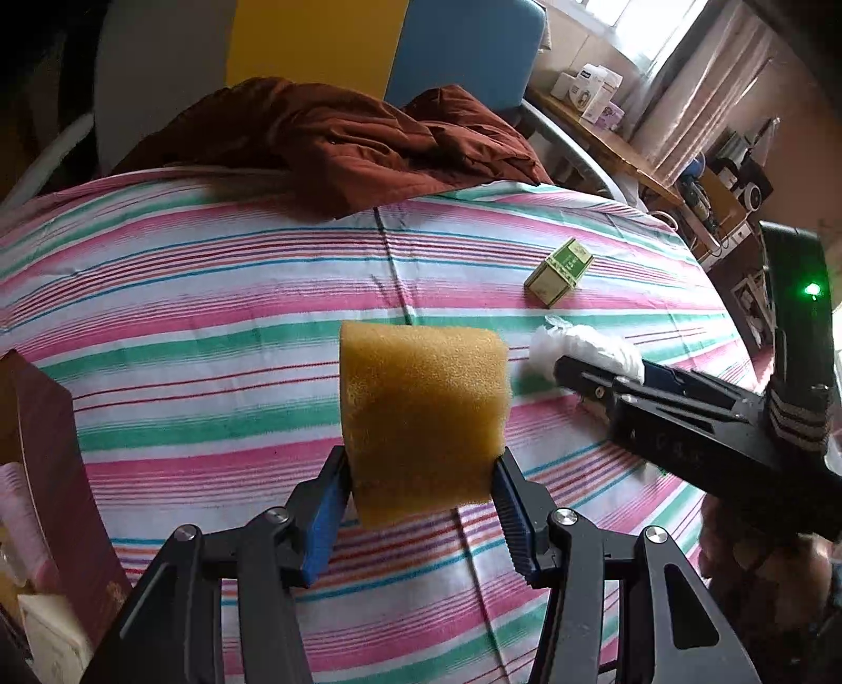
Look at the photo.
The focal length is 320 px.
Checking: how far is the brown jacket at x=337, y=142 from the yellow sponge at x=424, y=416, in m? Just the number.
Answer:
0.208
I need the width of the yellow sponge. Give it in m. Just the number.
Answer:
0.050
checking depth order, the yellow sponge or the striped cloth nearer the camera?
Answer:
yellow sponge
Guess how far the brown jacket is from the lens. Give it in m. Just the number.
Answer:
0.186
